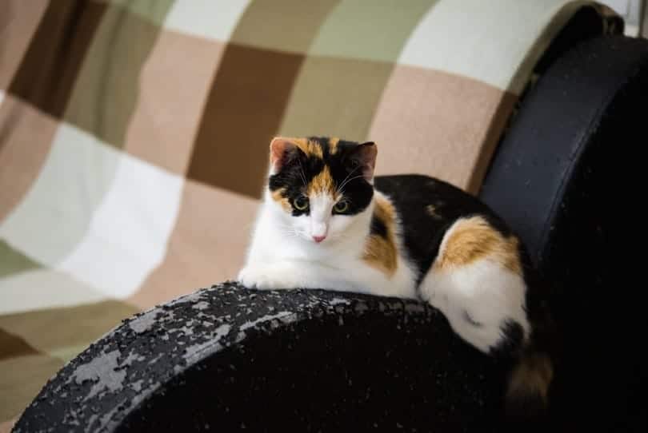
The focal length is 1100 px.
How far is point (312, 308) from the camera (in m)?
0.895
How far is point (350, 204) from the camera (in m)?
1.007
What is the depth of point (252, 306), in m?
0.893
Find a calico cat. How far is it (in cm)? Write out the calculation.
Location: (398, 249)
Edge pixels: (269, 180), (545, 326)
Span in pixels = √((545 - 269)² + (326 - 180)²) = 312 px
Real span ≈ 29.0 cm
Distance from the camera = focal length × real span / span in pixels = 1100 × 29.0 / 312 = 102.2 cm
